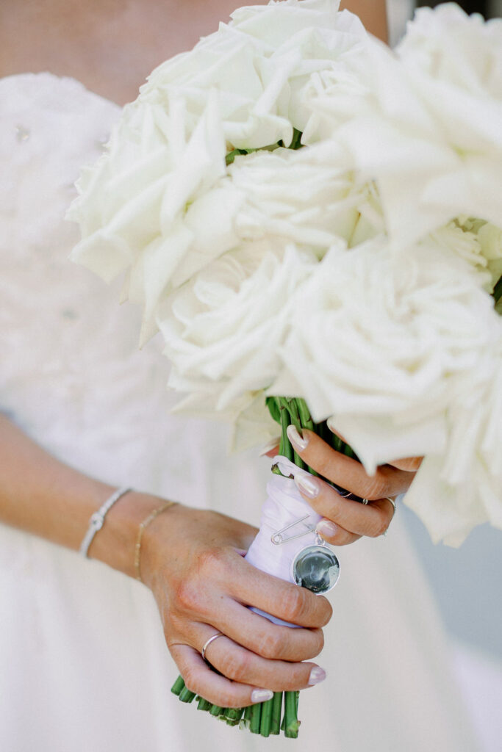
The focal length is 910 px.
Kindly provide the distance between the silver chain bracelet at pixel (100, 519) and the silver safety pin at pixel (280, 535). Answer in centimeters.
18.1 cm
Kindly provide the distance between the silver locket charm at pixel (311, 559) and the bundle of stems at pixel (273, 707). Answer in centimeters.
8.9 cm
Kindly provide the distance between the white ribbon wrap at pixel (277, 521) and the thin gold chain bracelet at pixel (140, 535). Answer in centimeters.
14.2 cm
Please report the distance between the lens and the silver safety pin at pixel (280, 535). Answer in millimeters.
489 mm
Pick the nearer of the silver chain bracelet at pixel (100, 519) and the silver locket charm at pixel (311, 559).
the silver locket charm
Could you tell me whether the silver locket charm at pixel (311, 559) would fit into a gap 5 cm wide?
yes
